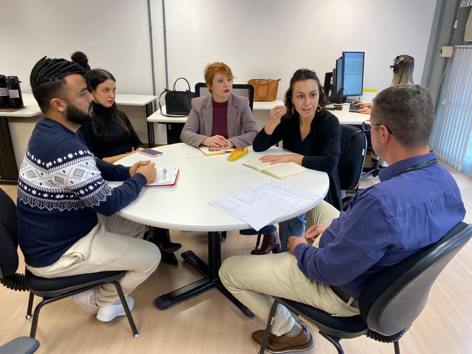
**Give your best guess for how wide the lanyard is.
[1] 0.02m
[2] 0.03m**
1

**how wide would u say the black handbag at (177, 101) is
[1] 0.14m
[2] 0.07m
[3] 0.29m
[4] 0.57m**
3

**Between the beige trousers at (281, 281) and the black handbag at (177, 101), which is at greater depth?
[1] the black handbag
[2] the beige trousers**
1

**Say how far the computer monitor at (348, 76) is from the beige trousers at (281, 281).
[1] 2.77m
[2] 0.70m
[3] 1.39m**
1

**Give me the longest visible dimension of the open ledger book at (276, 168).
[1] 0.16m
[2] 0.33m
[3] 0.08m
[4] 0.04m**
2

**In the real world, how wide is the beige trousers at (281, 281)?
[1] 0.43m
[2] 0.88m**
1

